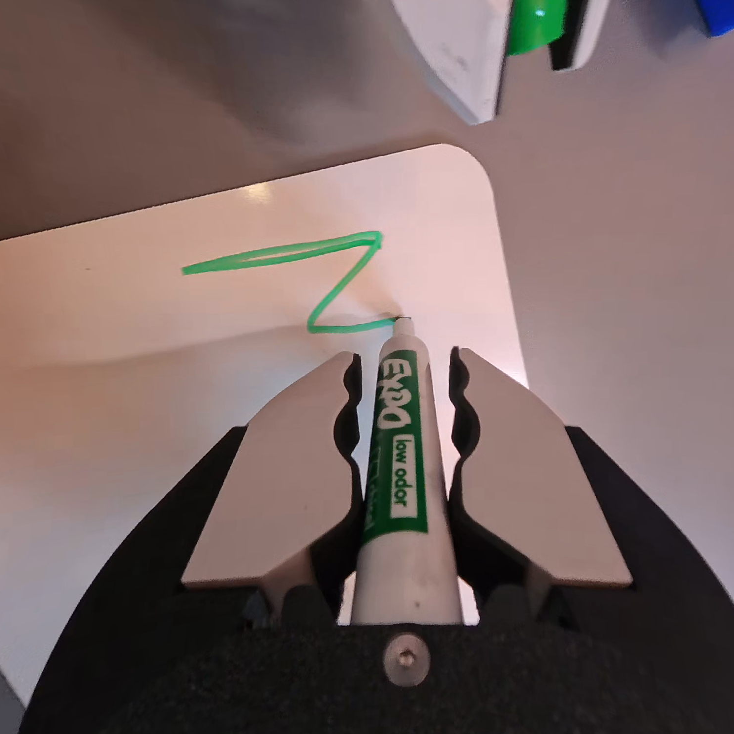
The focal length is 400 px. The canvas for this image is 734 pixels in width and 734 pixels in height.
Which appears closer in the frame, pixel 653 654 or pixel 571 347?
pixel 653 654

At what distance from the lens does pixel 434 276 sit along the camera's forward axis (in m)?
0.16

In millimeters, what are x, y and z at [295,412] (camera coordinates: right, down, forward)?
(-17, 11, 101)

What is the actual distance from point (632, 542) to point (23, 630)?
0.21 m

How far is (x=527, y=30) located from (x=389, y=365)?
3.11 inches

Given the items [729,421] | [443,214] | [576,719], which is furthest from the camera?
[729,421]

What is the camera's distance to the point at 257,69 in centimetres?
14.3

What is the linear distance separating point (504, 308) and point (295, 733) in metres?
0.15

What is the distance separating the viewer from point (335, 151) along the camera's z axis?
5.88 inches

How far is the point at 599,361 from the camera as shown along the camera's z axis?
0.580 ft

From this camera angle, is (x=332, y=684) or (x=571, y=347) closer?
(x=332, y=684)

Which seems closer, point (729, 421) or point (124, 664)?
point (124, 664)

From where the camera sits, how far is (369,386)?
0.16 meters

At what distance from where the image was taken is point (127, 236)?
0.473ft

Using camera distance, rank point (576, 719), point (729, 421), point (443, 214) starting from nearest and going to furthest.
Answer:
point (576, 719) < point (443, 214) < point (729, 421)

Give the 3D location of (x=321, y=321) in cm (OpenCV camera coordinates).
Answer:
(-1.6, -1.8, 15.7)

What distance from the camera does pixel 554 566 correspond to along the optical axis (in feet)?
0.20

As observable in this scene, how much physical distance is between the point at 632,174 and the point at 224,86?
166mm

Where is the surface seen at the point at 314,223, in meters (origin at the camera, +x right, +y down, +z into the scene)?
(-0.018, -0.053, 0.151)

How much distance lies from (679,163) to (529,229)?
3.13 inches

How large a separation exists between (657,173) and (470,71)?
14.8 centimetres

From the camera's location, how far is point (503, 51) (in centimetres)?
7.3

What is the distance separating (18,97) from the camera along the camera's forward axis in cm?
13.6
